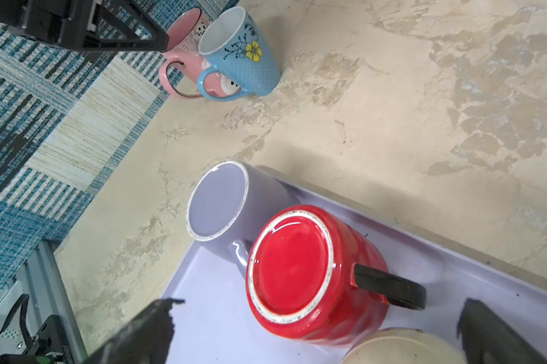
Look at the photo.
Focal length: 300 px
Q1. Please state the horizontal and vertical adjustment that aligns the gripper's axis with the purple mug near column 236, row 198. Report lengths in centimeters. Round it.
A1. left by 7 cm / down by 7 cm

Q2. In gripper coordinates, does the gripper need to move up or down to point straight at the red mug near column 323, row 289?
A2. down

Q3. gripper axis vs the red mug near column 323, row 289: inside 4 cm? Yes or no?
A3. no

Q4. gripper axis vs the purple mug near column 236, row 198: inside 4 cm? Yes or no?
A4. no

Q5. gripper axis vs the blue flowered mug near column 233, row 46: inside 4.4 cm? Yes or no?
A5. no

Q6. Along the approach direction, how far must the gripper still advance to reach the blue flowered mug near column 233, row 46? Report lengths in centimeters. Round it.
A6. 34 cm

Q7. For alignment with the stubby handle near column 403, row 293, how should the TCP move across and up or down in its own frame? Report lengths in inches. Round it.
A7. right by 2 in / down by 3 in

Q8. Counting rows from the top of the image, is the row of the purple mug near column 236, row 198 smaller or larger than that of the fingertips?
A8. smaller

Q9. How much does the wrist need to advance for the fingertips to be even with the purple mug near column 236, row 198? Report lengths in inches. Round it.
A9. 6 in

